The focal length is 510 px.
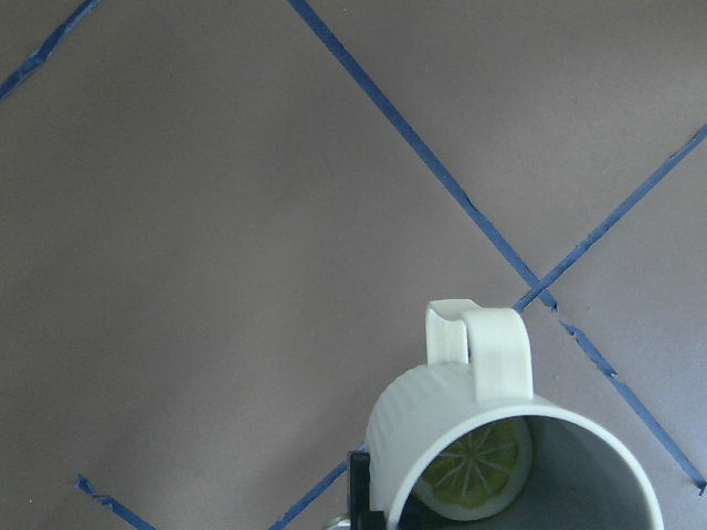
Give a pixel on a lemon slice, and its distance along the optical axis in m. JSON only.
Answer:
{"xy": [481, 474], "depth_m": 0.211}

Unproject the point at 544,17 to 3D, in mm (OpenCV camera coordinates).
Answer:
(151, -199, 407)

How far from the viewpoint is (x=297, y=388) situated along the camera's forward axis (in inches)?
17.48

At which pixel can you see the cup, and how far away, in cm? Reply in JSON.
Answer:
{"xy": [486, 442], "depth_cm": 20.7}

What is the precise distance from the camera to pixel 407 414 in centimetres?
17.4

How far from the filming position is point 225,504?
0.456 meters

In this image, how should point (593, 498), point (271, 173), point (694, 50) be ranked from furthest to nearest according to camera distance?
point (694, 50), point (271, 173), point (593, 498)

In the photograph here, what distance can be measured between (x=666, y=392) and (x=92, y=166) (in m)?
0.553

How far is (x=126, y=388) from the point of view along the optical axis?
16.58 inches

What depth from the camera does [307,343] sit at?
437 mm

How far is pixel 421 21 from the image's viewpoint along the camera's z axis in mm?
395

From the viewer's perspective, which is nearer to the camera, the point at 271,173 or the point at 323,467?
the point at 271,173

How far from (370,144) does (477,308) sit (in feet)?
0.848

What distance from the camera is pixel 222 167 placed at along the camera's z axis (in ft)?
1.302

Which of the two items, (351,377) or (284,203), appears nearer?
(284,203)

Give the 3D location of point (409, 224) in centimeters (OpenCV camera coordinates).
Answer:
(4.6, -3.6, 42.8)

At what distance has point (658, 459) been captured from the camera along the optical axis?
0.519 metres

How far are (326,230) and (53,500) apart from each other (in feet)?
1.065

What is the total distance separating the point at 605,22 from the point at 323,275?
30.8 centimetres
